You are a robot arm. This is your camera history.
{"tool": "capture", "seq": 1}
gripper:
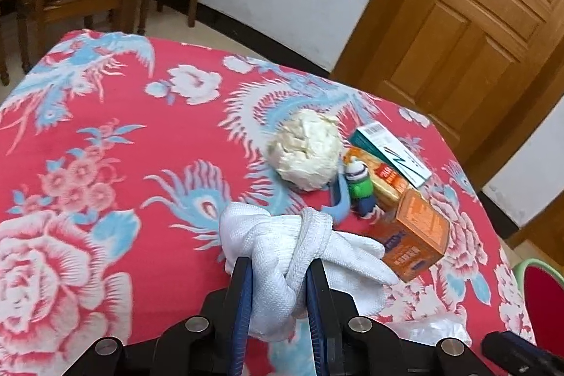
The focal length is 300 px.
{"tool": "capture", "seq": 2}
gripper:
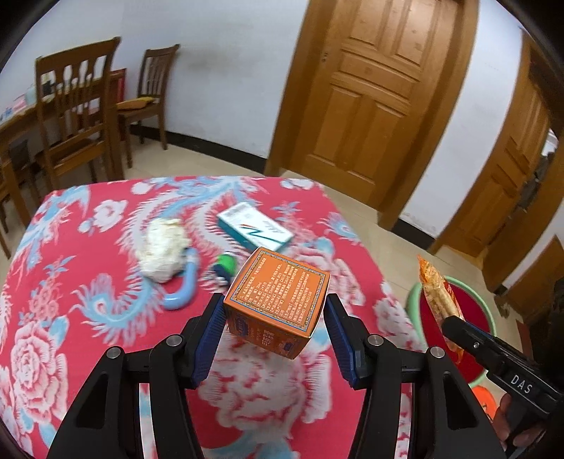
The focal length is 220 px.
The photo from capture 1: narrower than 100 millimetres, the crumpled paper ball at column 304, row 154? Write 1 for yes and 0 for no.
1
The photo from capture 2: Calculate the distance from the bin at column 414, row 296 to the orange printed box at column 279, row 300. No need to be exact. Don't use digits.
Three hundred one millimetres
